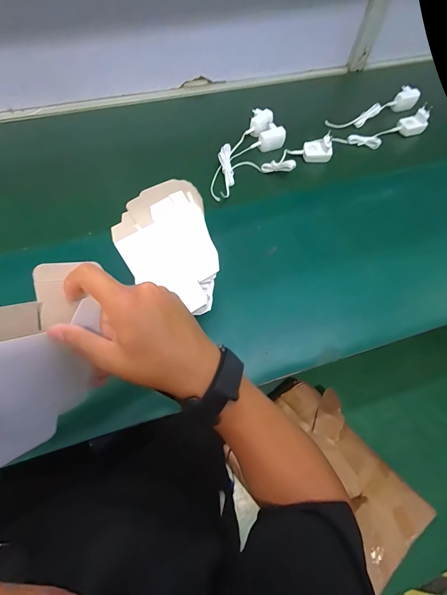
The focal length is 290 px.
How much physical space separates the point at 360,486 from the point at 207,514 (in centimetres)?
65.2

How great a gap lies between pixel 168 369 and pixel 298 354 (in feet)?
0.914

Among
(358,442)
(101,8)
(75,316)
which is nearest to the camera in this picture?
(75,316)

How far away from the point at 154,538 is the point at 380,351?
1296 millimetres

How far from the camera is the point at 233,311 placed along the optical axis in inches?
19.20

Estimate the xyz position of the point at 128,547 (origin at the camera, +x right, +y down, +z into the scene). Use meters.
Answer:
(-0.155, 0.407, 0.467)

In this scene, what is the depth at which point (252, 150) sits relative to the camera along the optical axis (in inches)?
25.67

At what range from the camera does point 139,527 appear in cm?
48.4

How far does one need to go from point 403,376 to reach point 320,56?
4.376 ft

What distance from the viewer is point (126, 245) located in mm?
390

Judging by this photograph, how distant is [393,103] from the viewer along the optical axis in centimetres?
75.4

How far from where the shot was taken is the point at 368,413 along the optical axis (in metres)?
1.159

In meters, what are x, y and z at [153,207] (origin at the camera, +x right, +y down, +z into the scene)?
(-0.101, -0.129, 0.412)

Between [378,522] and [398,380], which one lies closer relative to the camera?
[378,522]

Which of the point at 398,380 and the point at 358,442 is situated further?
the point at 398,380

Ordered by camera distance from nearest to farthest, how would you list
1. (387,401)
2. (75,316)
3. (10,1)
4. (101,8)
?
(75,316) → (10,1) → (101,8) → (387,401)

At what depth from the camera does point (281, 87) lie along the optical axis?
80.5cm

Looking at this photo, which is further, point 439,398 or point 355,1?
point 439,398

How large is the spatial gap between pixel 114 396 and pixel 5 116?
74.7 cm

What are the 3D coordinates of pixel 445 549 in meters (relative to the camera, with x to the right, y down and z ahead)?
(0.705, 0.801, 0.910)

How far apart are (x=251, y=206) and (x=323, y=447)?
0.778 meters

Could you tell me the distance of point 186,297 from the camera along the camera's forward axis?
1.192 feet

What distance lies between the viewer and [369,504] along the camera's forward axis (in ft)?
2.800
